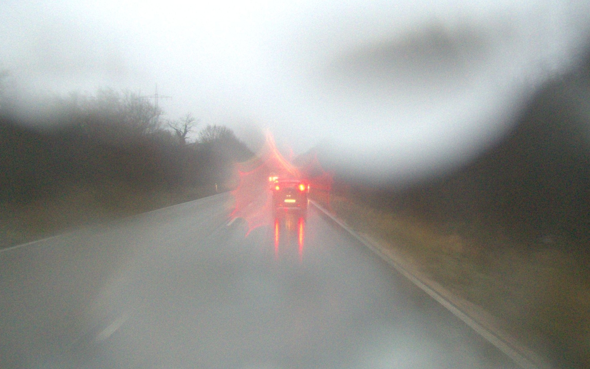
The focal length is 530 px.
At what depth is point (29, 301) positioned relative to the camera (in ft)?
21.4

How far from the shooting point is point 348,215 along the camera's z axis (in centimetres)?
2199

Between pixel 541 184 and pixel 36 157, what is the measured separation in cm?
1913

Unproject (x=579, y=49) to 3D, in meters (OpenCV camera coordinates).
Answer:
(6.16, -2.78, 11.43)

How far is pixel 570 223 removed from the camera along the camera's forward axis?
13268mm

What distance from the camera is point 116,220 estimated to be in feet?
59.3

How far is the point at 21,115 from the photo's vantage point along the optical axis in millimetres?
20024

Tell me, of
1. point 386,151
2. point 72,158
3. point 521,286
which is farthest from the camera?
point 386,151

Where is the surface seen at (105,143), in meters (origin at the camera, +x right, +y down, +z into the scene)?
(-11.11, -2.31, 30.96)

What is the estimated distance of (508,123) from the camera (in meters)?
15.9

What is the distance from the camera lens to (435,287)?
26.0ft

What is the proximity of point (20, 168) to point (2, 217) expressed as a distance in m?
2.99

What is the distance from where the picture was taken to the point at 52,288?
24.0 ft

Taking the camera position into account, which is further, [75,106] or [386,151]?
[386,151]

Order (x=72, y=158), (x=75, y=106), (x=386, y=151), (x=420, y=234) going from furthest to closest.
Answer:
(x=386, y=151) > (x=75, y=106) > (x=72, y=158) > (x=420, y=234)

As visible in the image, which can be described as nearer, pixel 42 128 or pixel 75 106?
pixel 42 128

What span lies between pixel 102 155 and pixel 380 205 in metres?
17.8

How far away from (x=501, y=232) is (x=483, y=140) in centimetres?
305

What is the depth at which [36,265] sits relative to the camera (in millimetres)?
9146

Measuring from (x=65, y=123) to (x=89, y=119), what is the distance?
463cm

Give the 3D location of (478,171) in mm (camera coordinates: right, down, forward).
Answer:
(7151, -496, 20672)

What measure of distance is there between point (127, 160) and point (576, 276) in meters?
28.1
